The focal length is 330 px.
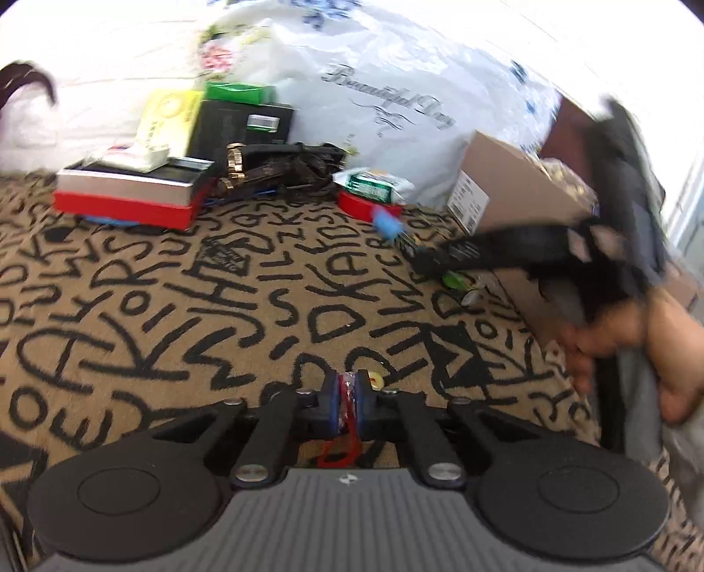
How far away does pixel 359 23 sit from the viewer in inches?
10.54

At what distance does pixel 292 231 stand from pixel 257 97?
148 mm

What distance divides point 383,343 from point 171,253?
0.541 feet

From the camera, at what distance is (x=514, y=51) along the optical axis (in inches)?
12.59

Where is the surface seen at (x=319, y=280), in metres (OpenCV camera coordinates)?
(-0.020, -0.013, 0.236)

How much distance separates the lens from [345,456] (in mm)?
137

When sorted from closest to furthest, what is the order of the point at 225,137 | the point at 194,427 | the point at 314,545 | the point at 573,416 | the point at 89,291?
the point at 314,545 → the point at 194,427 → the point at 89,291 → the point at 573,416 → the point at 225,137

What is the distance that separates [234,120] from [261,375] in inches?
10.47

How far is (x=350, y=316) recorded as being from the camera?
8.54 inches

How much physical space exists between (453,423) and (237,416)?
62 mm

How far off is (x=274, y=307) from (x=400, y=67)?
1.021 feet

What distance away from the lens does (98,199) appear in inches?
7.82

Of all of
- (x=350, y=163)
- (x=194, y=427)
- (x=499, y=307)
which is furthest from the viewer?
(x=350, y=163)

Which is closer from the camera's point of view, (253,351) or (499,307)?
(253,351)

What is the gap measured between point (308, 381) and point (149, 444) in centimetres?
11.2

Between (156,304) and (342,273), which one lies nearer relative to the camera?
(156,304)

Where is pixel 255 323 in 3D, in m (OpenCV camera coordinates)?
(-0.055, 0.015, 0.191)

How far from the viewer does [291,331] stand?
0.637 feet

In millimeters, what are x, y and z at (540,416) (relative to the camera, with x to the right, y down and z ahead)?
(132, 80, 184)

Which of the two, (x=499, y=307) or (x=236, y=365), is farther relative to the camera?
(x=499, y=307)

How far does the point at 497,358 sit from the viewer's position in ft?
0.72

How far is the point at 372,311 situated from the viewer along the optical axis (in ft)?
0.74

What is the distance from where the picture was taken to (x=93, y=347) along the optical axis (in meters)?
0.14
